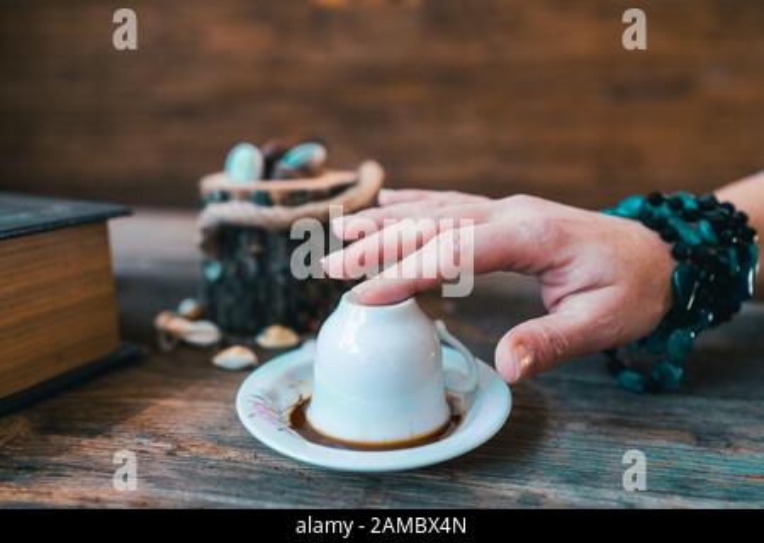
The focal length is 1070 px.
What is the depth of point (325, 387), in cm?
45.7
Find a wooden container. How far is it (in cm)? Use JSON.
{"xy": [270, 246], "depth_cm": 60.0}
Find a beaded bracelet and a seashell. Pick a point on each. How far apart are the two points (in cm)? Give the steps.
Beaded bracelet: pixel (691, 280), depth ≈ 50.0 cm
Seashell: pixel (185, 330), depth ≈ 57.8 cm
Difference in the image plane ≈ 25.2 cm
Depth difference = 57.8 - 50.0 = 7.8 cm
Distance = √(difference in the image plane² + depth difference²) = √(25.2² + 7.8²) = 26.4 cm
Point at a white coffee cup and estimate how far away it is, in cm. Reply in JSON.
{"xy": [384, 374], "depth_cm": 44.5}
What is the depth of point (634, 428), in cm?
47.7
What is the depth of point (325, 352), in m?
0.46
